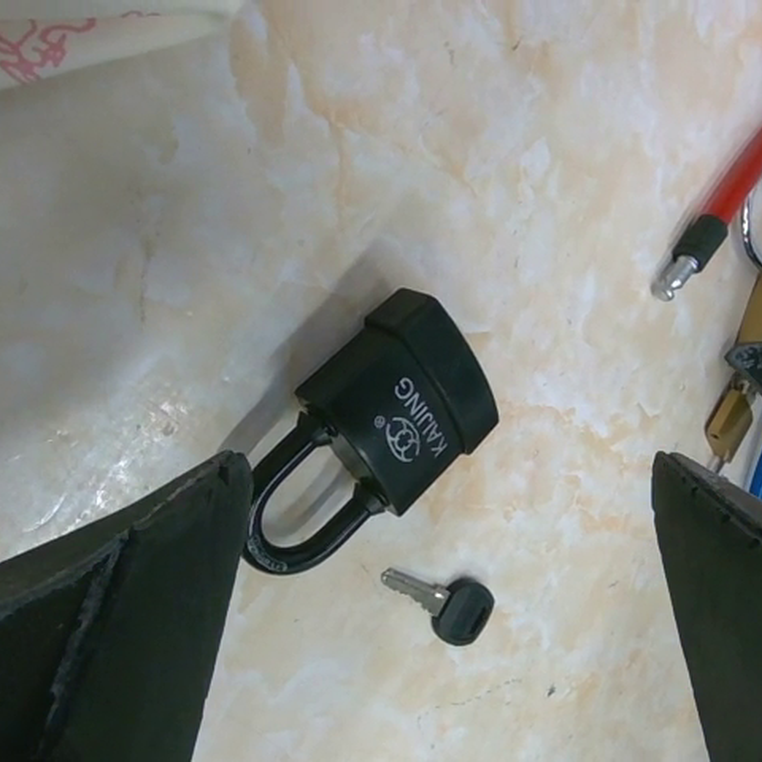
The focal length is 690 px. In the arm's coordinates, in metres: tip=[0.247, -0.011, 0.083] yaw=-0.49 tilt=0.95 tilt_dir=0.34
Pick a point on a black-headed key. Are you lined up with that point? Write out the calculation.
Black-headed key: pixel (456, 602)
Going straight down, the gripper lands at: (306, 415)
Gap right in the picture ≈ 0.073 m
Gap up in the picture ≈ -0.094 m
Picture right, in the arm's axes = (cos(yaw), sin(yaw)) = (cos(-0.49), sin(-0.49)) = (0.882, -0.471)
Picture up, in the arm's axes = (-sin(yaw), cos(yaw)) = (0.471, 0.882)
Move = gap right × picture right + gap up × picture up = 0.073 × (0.882, -0.471) + (-0.094) × (0.471, 0.882) = (0.020, -0.117) m
New position = tip + move = (0.247, -0.011) + (0.020, -0.117) = (0.267, -0.128) m
Distance to move = √(0.020² + (-0.117)²) = 0.119 m
Lined up (within 0.02 m)? 0.119 ≥ 0.02, so no
